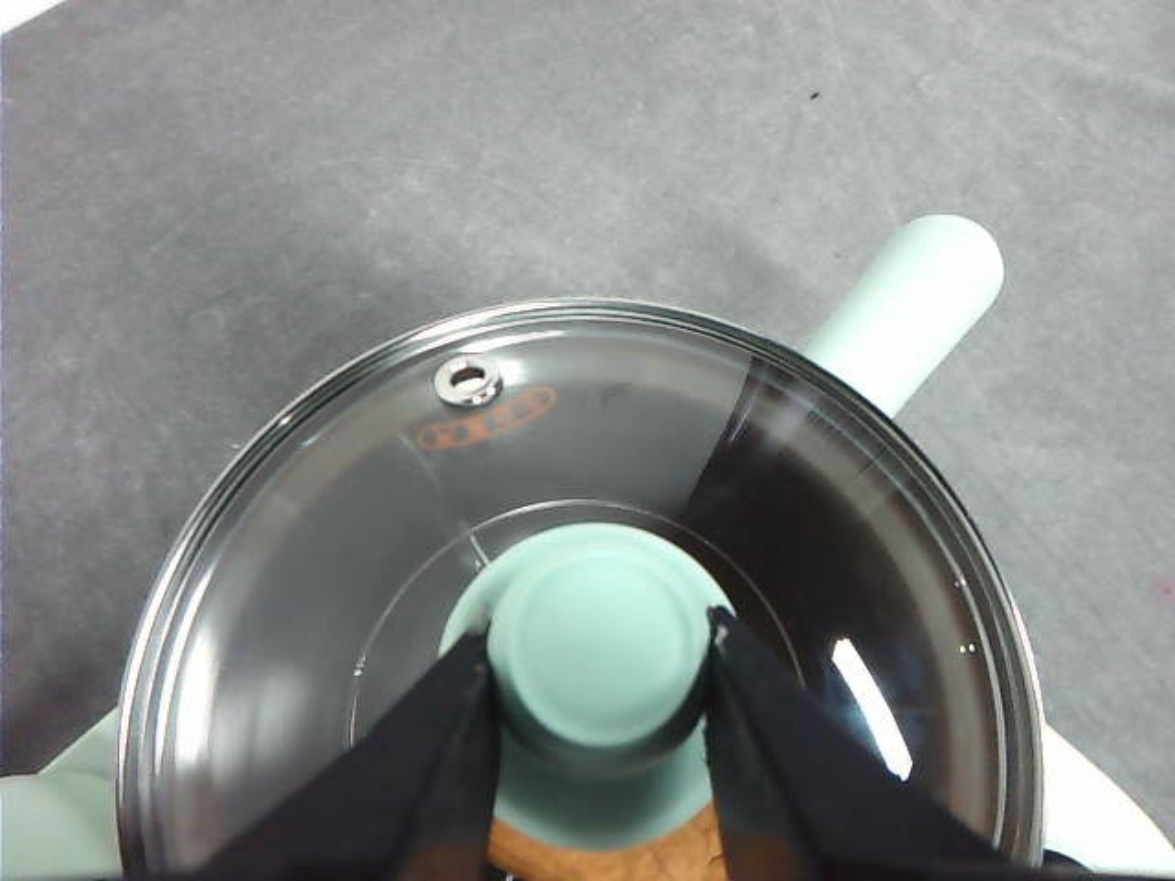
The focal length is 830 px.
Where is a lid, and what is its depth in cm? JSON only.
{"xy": [500, 426], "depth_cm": 17.2}
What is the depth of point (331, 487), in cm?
16.3
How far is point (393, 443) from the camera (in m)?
0.17
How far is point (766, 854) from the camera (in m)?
0.09
